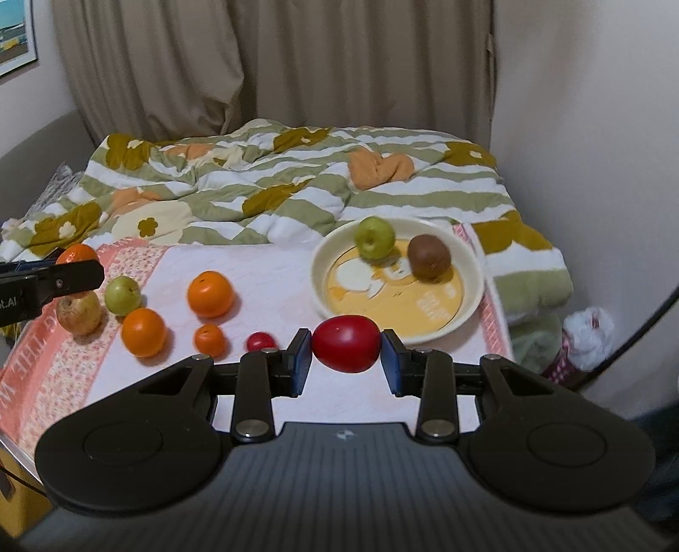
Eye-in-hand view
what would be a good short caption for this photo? sorting fruit beside the bed
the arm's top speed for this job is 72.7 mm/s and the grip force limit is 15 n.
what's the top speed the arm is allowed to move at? 72.7 mm/s
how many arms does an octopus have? eight
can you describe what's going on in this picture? a gripper is holding a shiny red fruit over a cloth-covered table scattered with oranges, apples and other round fruit. a wide pale dish on the table holds a green fruit and a brown one. behind it there's a bed with a striped floral quilt and closed curtains.
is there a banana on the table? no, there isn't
Looking at this photo, is the cloth-covered tabletop at pixel [276, 272] or the bowl at pixel [467, 314] farther from where the picture was taken? Reply in plain English. The cloth-covered tabletop is further away.
